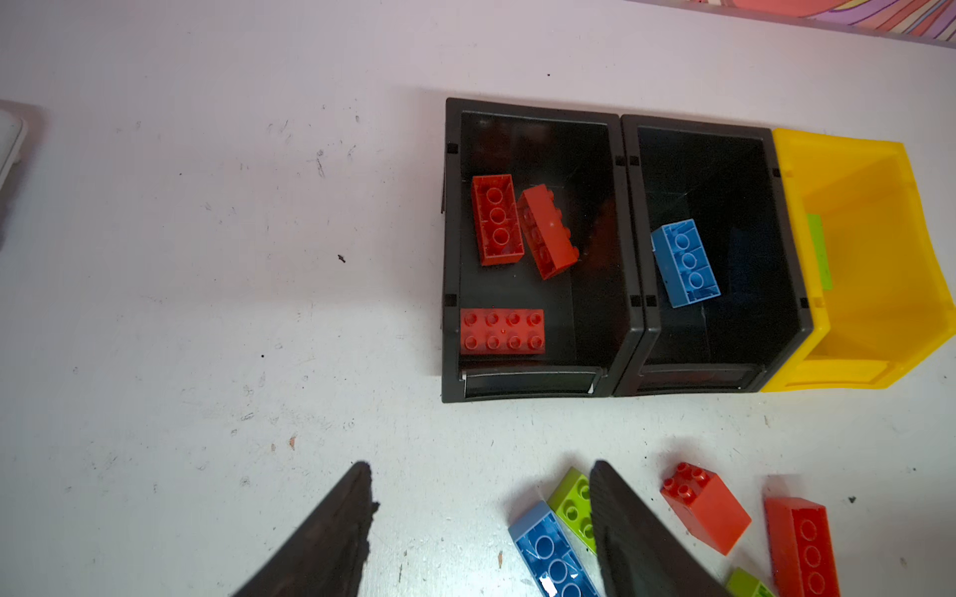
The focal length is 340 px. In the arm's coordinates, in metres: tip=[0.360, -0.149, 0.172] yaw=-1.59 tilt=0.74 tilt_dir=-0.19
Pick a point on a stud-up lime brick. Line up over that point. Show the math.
Stud-up lime brick: at (569, 500)
Spot straight below the gripper: (442, 427)
Gap right in the image ≈ 0.088 m
Gap up in the image ≈ -0.045 m
Image right, in the arm's axes = (cos(yaw), sin(yaw)) = (cos(-1.59), sin(-1.59)) = (-0.019, -1.000)
Image up, in the arm's axes = (-sin(yaw), cos(yaw)) = (1.000, -0.019)
Move = gap right × image right + gap up × image up = 0.088 × (-0.019, -1.000) + (-0.045) × (1.000, -0.019) = (-0.047, -0.087) m
Target = tip + move = (0.360, -0.149) + (-0.047, -0.087) = (0.313, -0.236) m
Length of the move = √((-0.047)² + (-0.087)²) = 0.099 m
Lined up to begin with (within 0.02 m)? 0.099 ≥ 0.02, so no
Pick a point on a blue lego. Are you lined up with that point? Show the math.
Blue lego: at (539, 538)
Spot straight below the gripper: (442, 427)
Gap right in the image ≈ 0.065 m
Gap up in the image ≈ -0.064 m
Image right, in the arm's axes = (cos(yaw), sin(yaw)) = (cos(-1.59), sin(-1.59)) = (-0.019, -1.000)
Image up, in the arm's axes = (-sin(yaw), cos(yaw)) = (1.000, -0.019)
Move = gap right × image right + gap up × image up = 0.065 × (-0.019, -1.000) + (-0.064) × (1.000, -0.019) = (-0.065, -0.064) m
Target = tip + move = (0.360, -0.149) + (-0.065, -0.064) = (0.295, -0.213) m
Length of the move = √((-0.065)² + (-0.064)²) = 0.091 m
Lined up (within 0.02 m)? 0.091 ≥ 0.02, so no
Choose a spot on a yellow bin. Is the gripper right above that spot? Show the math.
Yellow bin: at (878, 293)
Spot straight below the gripper: (442, 427)
Gap right in the image ≈ 0.347 m
Gap up in the image ≈ 0.095 m
Image right, in the arm's axes = (cos(yaw), sin(yaw)) = (cos(-1.59), sin(-1.59)) = (-0.019, -1.000)
Image up, in the arm's axes = (-sin(yaw), cos(yaw)) = (1.000, -0.019)
Move = gap right × image right + gap up × image up = 0.347 × (-0.019, -1.000) + 0.095 × (1.000, -0.019) = (0.088, -0.349) m
Target = tip + move = (0.360, -0.149) + (0.088, -0.349) = (0.448, -0.498) m
Length of the move = √(0.088² + (-0.349)²) = 0.360 m
Lined up (within 0.02 m)? 0.360 ≥ 0.02, so no
